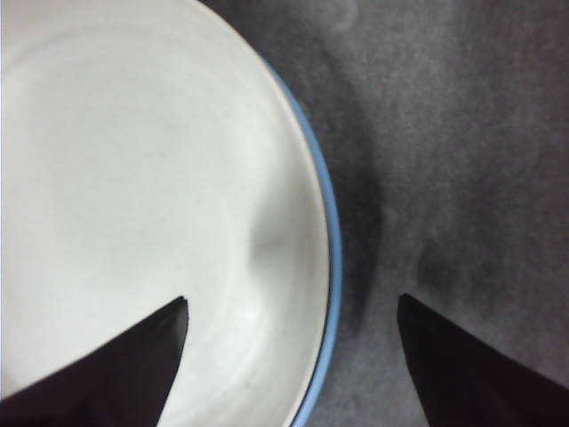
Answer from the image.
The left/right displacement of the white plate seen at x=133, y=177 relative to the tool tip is 7.1 cm to the left.
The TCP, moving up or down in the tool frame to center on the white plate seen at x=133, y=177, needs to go 2.2 cm up.
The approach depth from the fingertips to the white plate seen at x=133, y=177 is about 6.8 cm.
